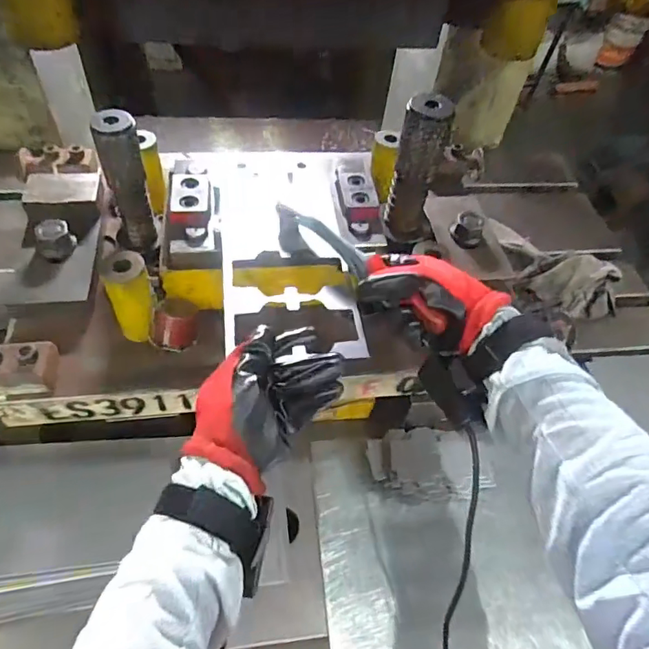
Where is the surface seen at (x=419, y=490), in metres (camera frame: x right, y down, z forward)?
(0.108, 0.187, 0.579)

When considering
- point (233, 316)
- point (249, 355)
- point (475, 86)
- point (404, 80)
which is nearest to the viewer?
point (249, 355)

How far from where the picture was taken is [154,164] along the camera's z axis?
2.048 ft

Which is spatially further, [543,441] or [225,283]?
[225,283]

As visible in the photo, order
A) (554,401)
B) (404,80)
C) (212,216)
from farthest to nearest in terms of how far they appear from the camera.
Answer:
1. (404,80)
2. (212,216)
3. (554,401)

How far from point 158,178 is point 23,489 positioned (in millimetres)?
375

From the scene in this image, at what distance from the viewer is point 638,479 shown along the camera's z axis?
1.020ft

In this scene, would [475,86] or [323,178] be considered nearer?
[323,178]

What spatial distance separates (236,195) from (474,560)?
18.65 inches

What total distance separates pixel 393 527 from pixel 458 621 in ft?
0.361

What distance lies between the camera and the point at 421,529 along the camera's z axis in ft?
1.881

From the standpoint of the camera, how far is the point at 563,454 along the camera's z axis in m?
0.344

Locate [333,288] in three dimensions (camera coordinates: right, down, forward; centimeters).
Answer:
(0.8, -3.4, 48.9)

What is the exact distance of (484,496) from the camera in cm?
57.7

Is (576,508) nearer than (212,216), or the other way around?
(576,508)

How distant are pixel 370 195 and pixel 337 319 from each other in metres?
0.177

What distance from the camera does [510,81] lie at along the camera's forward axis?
0.943m

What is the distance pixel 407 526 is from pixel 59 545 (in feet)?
1.167

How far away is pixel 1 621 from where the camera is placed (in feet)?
1.597

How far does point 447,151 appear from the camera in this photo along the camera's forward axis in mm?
740

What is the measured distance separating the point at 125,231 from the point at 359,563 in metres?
0.441

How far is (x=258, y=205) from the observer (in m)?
0.557

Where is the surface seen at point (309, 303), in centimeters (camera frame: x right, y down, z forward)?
(-1.4, -1.9, 46.9)
